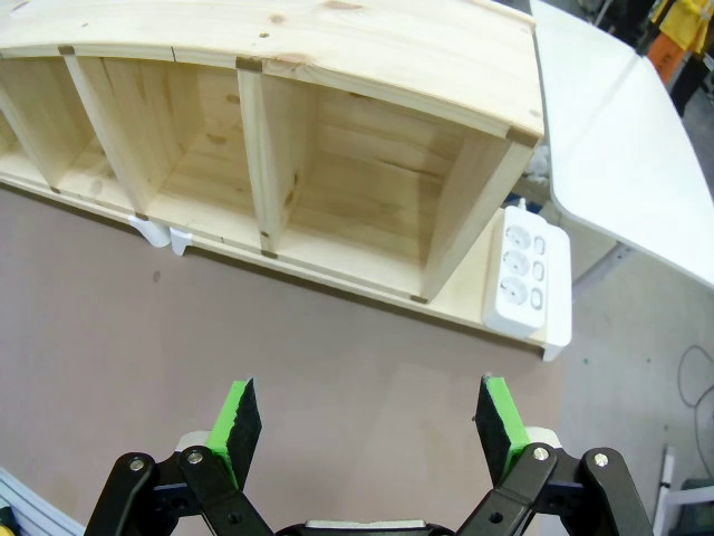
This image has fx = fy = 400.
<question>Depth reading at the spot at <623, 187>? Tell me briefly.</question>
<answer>I'd say 762 mm.</answer>
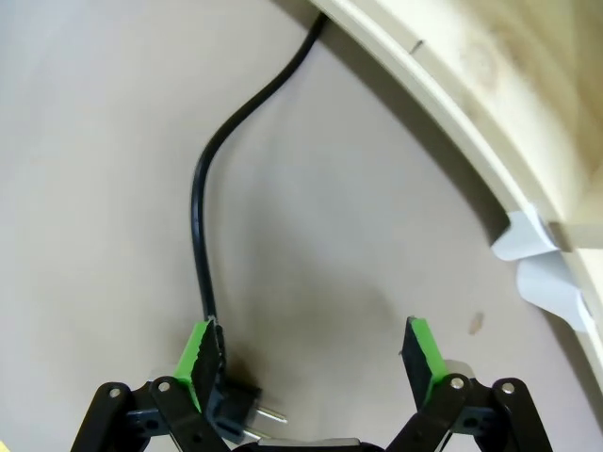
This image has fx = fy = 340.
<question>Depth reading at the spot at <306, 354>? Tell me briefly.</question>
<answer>I'd say 194 mm.</answer>
